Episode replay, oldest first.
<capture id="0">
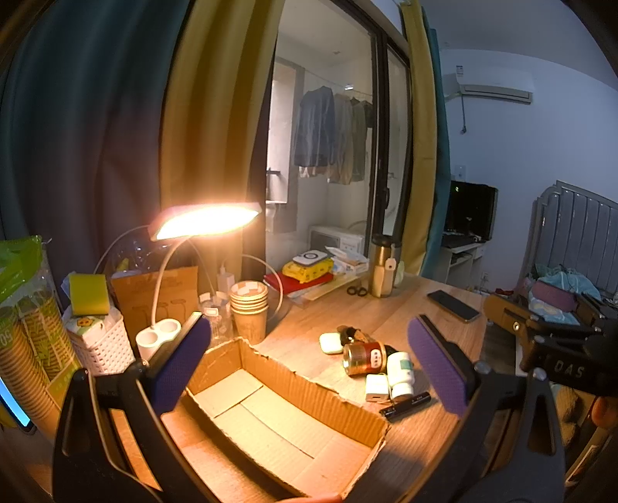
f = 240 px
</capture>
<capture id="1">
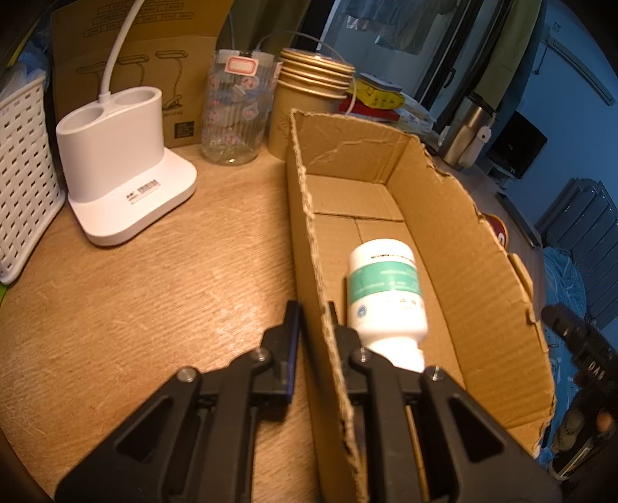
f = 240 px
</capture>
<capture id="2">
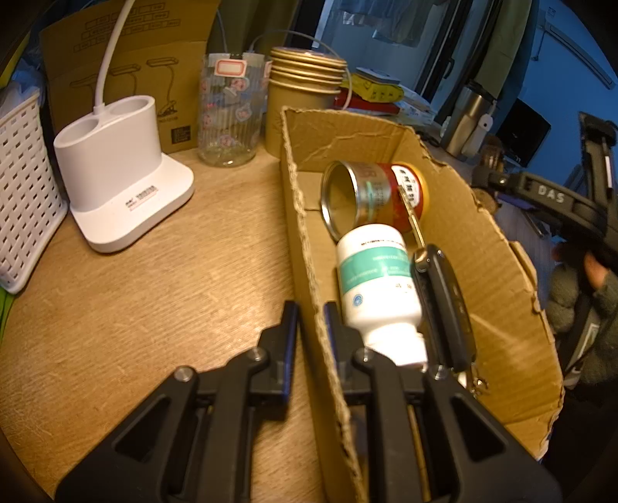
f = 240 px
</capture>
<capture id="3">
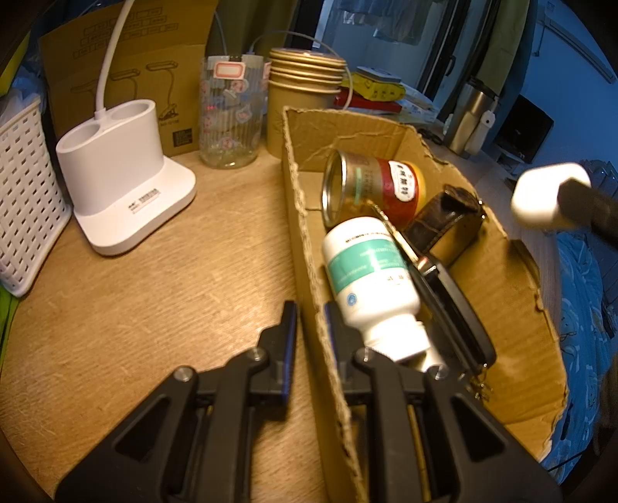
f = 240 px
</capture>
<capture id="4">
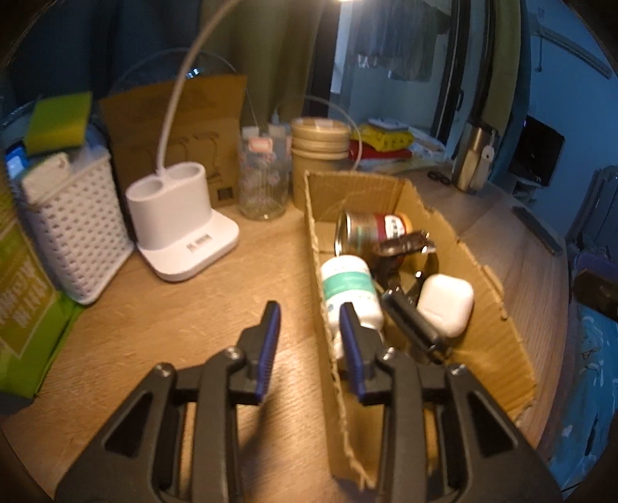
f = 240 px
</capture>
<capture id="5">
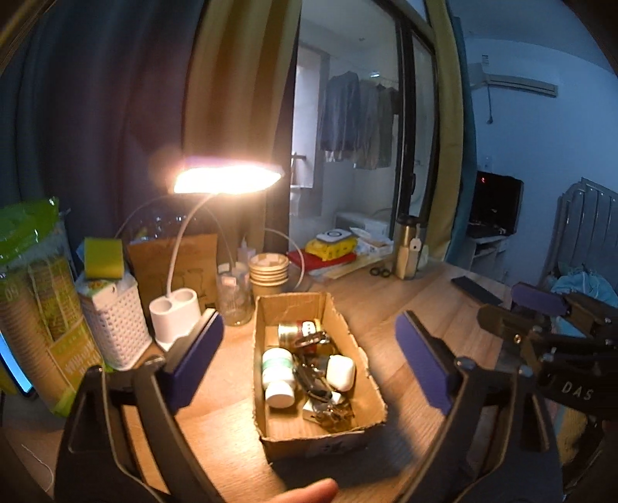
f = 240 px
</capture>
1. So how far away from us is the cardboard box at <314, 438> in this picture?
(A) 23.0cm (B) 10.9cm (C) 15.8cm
(C) 15.8cm
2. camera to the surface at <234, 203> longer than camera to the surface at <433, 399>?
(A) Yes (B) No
(A) Yes
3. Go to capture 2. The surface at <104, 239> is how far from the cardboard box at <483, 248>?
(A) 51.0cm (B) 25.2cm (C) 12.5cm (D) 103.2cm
(B) 25.2cm
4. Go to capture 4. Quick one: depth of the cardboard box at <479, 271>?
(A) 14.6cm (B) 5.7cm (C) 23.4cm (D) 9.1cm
(A) 14.6cm
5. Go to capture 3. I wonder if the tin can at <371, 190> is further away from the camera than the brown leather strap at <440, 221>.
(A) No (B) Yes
(B) Yes
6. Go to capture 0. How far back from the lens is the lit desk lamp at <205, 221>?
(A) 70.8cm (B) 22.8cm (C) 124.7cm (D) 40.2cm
(B) 22.8cm
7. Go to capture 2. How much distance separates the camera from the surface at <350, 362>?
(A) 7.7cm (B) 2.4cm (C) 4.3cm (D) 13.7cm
(A) 7.7cm
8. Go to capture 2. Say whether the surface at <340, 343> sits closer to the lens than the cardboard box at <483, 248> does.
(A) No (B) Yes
(B) Yes
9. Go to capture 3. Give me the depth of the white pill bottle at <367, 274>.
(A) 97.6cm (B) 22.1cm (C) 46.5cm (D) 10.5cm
(D) 10.5cm
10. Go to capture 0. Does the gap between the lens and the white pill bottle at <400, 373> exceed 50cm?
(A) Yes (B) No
(B) No
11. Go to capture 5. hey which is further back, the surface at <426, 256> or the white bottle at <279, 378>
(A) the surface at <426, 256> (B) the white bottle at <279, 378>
(A) the surface at <426, 256>
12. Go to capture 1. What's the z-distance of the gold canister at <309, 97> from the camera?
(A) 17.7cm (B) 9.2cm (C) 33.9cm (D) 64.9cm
(A) 17.7cm
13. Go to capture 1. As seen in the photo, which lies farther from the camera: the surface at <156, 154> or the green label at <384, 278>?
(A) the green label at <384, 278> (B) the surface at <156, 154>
(B) the surface at <156, 154>
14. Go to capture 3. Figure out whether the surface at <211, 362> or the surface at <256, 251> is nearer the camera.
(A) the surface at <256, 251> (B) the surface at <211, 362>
(B) the surface at <211, 362>
